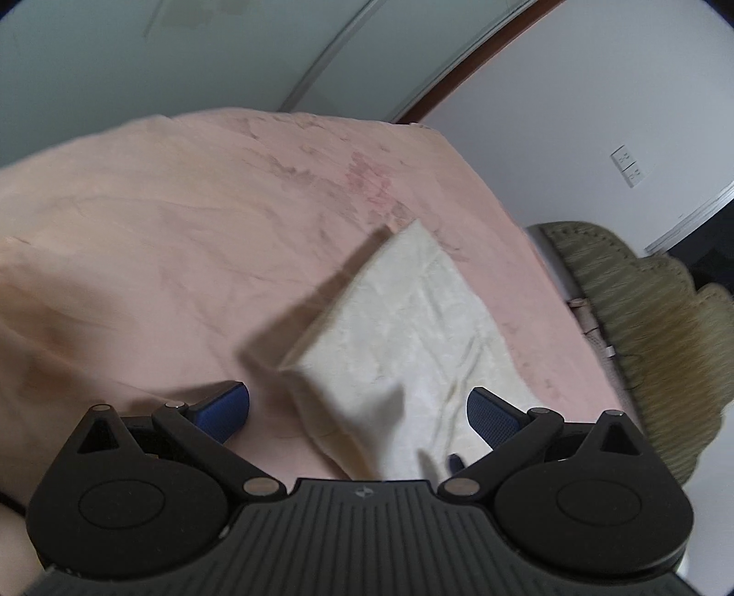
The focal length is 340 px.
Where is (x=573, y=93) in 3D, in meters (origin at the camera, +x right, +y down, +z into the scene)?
(0.914, -0.936, 1.053)

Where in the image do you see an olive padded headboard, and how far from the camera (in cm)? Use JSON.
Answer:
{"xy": [651, 329], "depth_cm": 122.2}

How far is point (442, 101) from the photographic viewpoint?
134.3 centimetres

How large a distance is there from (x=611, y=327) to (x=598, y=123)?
94.9cm

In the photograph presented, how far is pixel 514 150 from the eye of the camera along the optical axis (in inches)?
50.92

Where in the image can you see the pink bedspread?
(160, 238)

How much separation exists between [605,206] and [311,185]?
58.14 inches

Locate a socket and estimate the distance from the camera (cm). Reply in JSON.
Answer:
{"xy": [626, 161], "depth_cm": 105.7}

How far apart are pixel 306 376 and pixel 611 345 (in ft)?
5.448

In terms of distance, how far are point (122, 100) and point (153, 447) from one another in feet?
2.149

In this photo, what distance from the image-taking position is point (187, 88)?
52.0 centimetres

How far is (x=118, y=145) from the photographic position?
7.27 inches

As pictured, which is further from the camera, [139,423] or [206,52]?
[206,52]

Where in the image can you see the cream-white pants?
(404, 329)

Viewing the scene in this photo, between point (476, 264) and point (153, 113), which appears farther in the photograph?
point (153, 113)

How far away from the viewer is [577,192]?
4.018 ft

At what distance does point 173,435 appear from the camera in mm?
76

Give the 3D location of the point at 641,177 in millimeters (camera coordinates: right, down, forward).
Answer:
(1227, -583, 1047)

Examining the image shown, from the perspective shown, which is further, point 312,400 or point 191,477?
point 312,400

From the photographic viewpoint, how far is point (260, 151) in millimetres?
264

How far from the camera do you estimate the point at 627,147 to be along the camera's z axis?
1030mm
